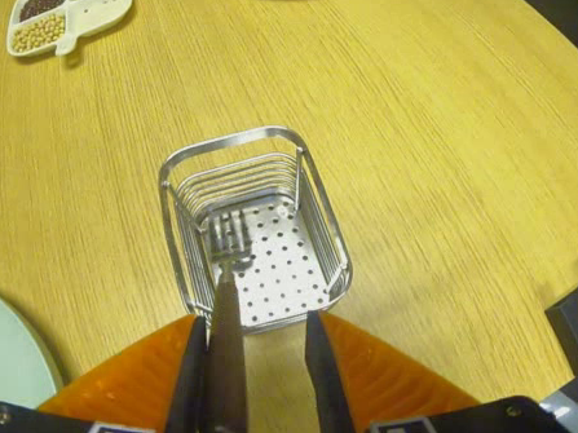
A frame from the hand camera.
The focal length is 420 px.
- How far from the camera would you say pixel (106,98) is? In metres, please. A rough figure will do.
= 0.35
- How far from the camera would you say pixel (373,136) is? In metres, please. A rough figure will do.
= 0.32
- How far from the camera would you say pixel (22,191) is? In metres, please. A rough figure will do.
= 0.31
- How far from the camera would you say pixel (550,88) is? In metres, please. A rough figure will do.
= 0.33
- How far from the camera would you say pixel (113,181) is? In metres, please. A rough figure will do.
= 0.31
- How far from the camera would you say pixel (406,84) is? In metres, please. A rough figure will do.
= 0.33
